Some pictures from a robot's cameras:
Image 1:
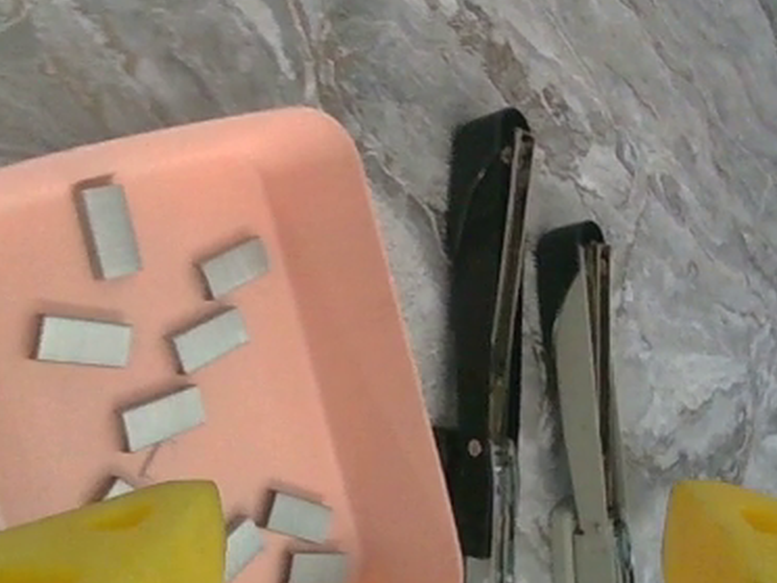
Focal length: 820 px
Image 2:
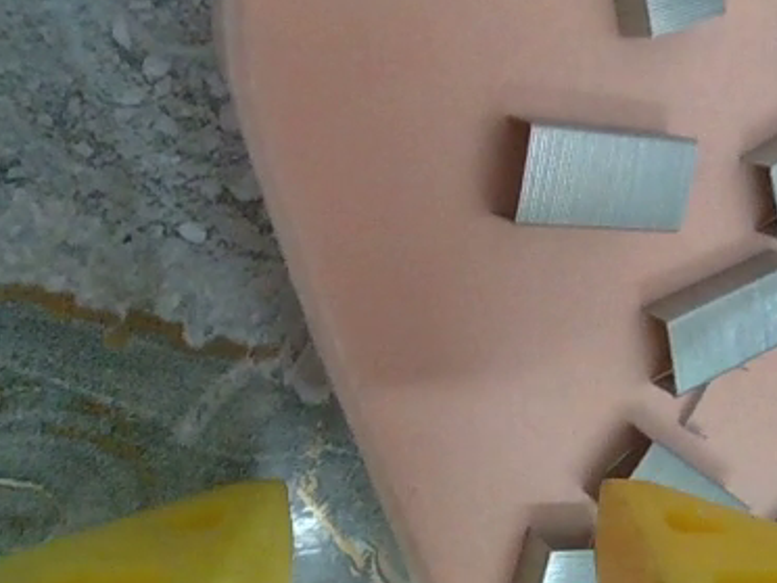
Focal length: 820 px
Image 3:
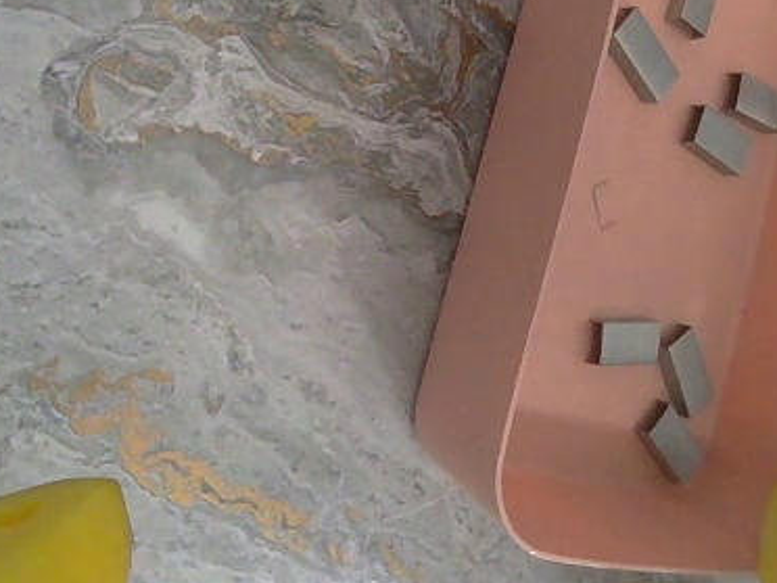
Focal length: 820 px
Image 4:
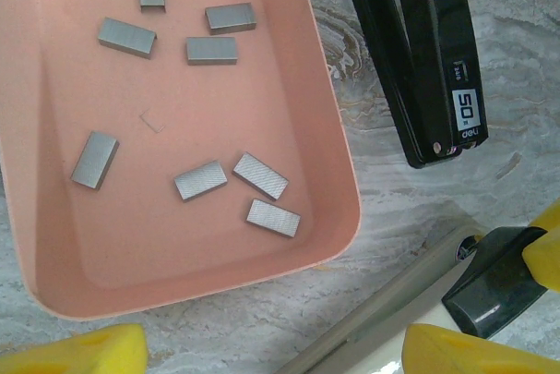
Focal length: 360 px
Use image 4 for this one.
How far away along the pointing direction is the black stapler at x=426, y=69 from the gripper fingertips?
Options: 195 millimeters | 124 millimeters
124 millimeters
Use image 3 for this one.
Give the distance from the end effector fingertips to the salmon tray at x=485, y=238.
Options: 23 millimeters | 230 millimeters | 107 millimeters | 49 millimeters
107 millimeters
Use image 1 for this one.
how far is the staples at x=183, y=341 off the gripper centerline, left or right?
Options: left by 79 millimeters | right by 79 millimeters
left by 79 millimeters
